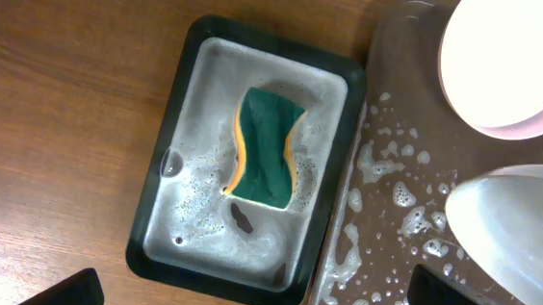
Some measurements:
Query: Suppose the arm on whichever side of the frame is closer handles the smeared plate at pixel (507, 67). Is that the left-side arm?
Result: no
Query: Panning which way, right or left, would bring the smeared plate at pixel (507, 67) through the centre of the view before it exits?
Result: right
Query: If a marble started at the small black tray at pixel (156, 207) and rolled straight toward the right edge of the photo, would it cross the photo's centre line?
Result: yes
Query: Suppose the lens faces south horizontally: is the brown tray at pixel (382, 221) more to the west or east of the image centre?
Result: west
